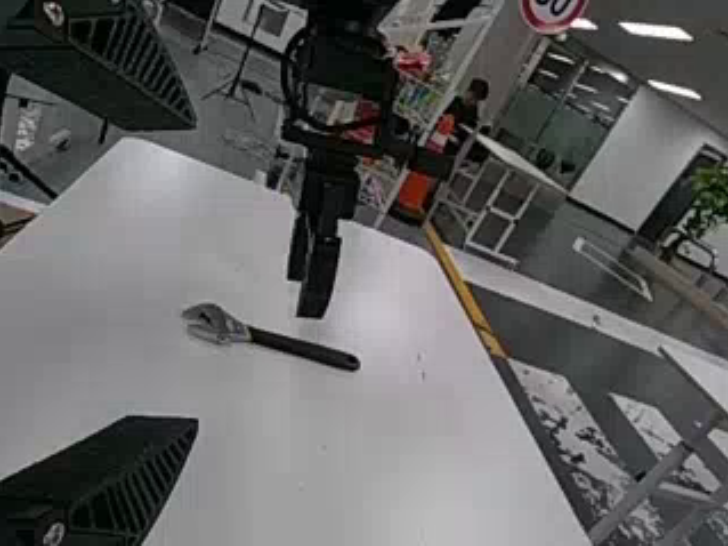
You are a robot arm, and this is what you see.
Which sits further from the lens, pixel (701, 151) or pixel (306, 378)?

pixel (701, 151)

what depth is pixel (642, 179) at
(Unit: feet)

about 18.2 ft

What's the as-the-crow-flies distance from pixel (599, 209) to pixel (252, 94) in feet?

about 13.3 ft

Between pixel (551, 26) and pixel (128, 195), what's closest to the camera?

pixel (128, 195)

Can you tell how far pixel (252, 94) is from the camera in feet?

about 15.7 ft

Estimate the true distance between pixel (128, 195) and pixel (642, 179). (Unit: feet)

about 20.0 ft

